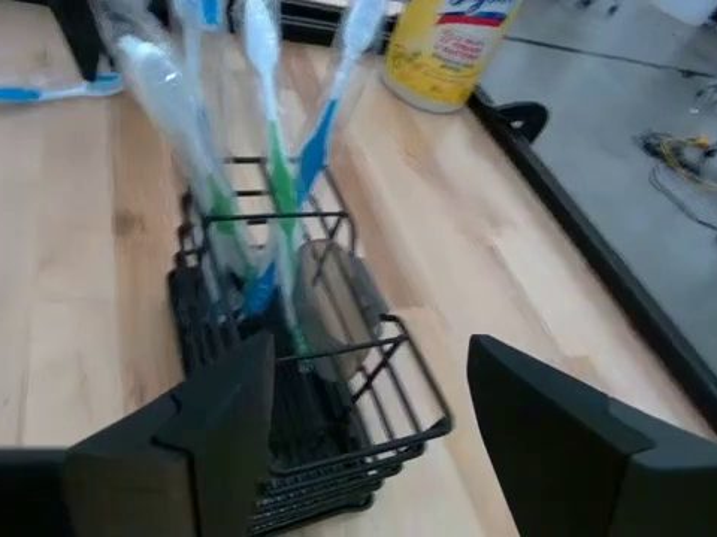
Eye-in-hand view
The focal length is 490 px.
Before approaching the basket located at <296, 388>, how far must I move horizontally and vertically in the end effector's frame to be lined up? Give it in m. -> 0.028 m left, 0.105 m down
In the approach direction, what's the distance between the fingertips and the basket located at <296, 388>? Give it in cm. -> 14.0 cm
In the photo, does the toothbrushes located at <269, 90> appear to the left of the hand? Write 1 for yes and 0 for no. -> 1
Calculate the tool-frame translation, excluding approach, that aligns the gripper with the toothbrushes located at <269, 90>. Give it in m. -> 0.037 m left, 0.055 m up
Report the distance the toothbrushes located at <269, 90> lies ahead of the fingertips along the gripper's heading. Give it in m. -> 0.140 m
